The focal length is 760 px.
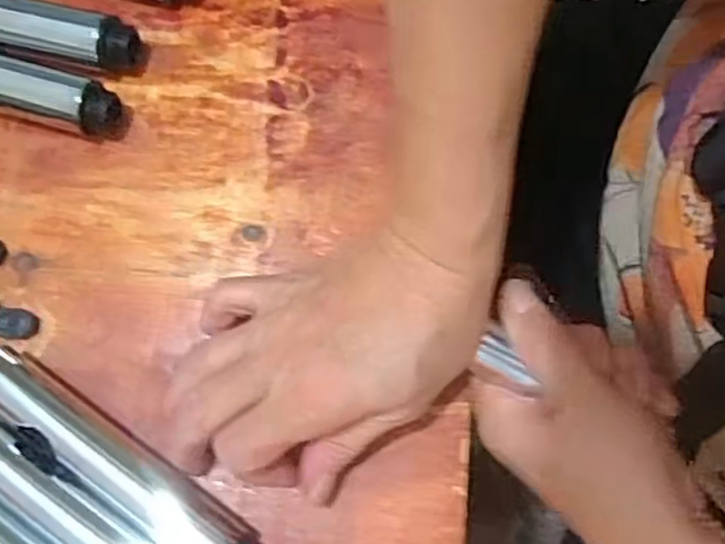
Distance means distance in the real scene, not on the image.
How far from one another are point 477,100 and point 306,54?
0.505ft

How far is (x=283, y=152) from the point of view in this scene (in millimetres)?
370

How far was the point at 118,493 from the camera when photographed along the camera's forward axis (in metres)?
0.32

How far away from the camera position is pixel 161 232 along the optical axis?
364 mm

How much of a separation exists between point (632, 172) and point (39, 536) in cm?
34.5

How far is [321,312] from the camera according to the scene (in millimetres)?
296

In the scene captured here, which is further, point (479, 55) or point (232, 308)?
point (232, 308)

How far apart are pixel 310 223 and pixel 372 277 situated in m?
0.08

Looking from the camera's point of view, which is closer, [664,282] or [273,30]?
[664,282]

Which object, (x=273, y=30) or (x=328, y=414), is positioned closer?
(x=328, y=414)

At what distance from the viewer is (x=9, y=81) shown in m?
0.36

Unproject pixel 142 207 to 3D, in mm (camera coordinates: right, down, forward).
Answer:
(-106, -31, 367)

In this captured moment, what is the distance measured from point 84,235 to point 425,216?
0.18m

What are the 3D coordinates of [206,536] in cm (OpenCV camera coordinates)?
(-6.6, 11.1, 31.2)

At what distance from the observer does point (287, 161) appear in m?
0.37

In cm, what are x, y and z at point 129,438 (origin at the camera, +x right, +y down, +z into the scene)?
(-10.5, 7.5, 33.7)

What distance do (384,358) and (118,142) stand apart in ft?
0.60

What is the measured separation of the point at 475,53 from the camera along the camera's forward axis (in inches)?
9.48

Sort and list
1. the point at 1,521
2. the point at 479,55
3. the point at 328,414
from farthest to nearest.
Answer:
the point at 1,521 > the point at 328,414 > the point at 479,55

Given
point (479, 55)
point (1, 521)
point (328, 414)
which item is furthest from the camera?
point (1, 521)

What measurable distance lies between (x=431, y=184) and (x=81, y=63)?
7.89 inches

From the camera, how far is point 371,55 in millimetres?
379

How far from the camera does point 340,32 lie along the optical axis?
382mm
